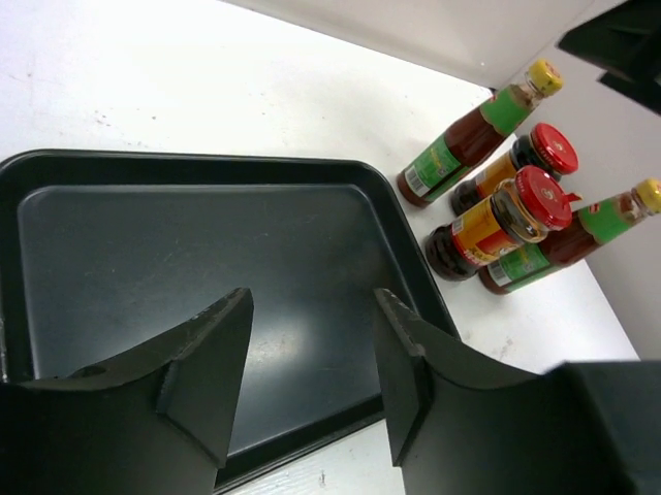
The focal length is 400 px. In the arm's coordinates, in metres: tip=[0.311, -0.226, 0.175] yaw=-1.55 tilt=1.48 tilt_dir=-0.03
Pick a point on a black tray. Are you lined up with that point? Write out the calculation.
Black tray: pixel (122, 242)
Where the gripper would land if lowered vertically: (195, 395)
Offset right in the image ≈ -0.072 m
Offset up in the image ≈ 0.098 m
Image right, in the arm's axes = (cos(yaw), sin(yaw)) = (cos(-1.55), sin(-1.55)) = (0.021, -1.000)
Image up, in the arm's axes = (-sin(yaw), cos(yaw)) = (1.000, 0.021)
Move = offset right × image right + offset up × image up = -0.072 × (0.021, -1.000) + 0.098 × (1.000, 0.021) = (0.096, 0.074) m
Goal = tip + move = (0.311, -0.226) + (0.096, 0.074) = (0.407, -0.152) m
Length of the move = √(0.096² + 0.074²) = 0.121 m
Lined up (within 0.02 m)? 0.121 ≥ 0.02, so no
